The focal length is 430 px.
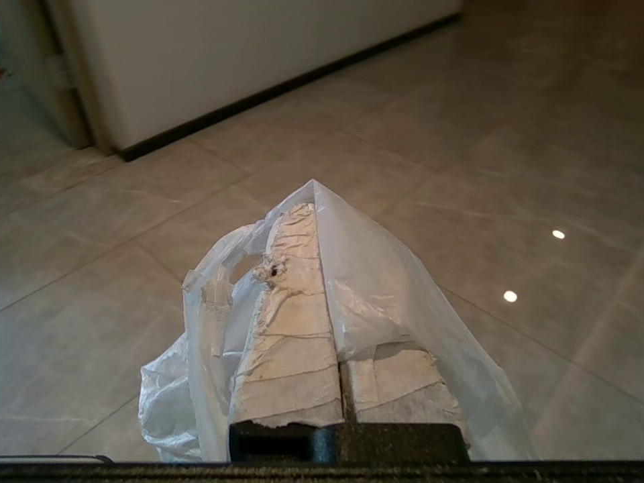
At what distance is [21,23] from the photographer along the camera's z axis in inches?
48.41

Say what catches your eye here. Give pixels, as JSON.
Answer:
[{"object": "trash bag", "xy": [389, 294]}]

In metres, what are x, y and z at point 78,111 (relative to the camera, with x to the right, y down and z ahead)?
(-0.815, -0.437, 1.378)

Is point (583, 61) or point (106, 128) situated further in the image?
point (583, 61)

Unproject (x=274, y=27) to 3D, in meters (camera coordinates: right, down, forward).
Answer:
(-0.184, -0.807, 1.620)

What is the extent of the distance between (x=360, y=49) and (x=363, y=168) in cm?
95.1

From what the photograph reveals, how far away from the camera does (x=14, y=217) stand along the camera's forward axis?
1.169 metres

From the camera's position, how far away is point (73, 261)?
1.040m

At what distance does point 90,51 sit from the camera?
1183 mm

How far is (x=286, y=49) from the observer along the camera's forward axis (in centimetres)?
171.2

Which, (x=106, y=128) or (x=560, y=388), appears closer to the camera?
(x=560, y=388)

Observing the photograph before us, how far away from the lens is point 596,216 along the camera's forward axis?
1.238m

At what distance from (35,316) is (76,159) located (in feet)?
2.337

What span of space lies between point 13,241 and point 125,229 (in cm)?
29.8

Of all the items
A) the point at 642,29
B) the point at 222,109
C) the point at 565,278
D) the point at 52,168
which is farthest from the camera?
the point at 642,29

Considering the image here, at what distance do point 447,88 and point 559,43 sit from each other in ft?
2.956

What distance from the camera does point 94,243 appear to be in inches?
43.10

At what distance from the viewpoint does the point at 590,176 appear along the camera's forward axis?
1.388 m
